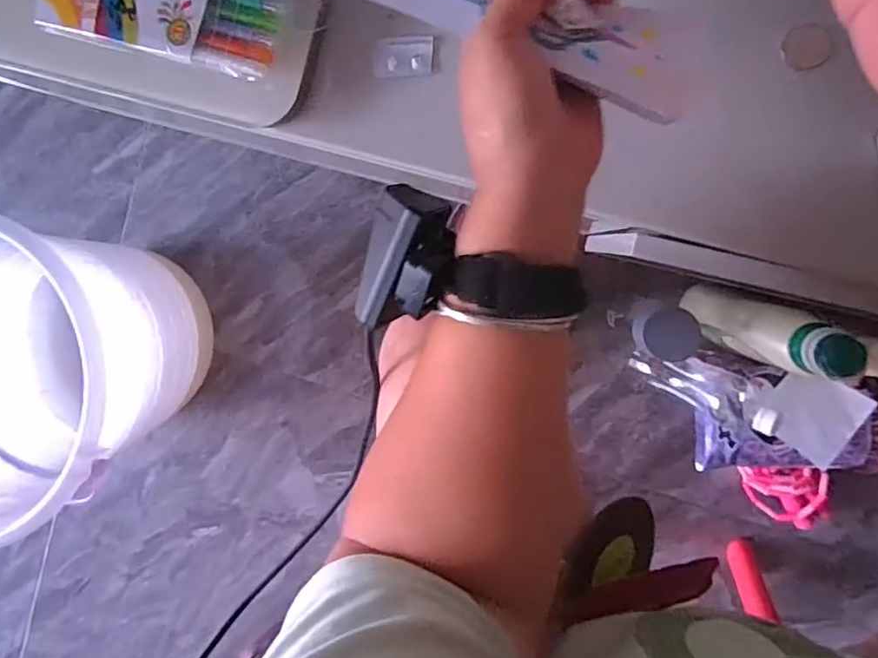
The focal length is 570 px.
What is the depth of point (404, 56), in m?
0.35
